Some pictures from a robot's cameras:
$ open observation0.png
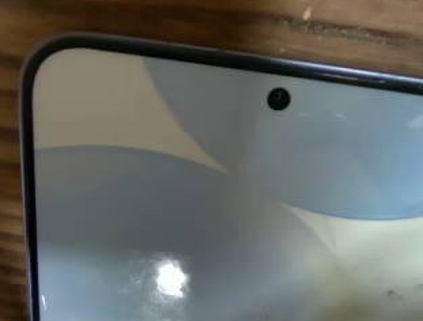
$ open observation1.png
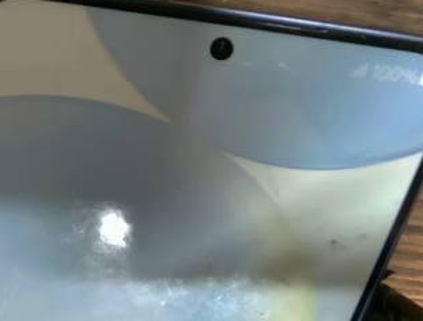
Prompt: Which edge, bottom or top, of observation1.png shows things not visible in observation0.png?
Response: bottom

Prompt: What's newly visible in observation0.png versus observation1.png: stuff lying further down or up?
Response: up

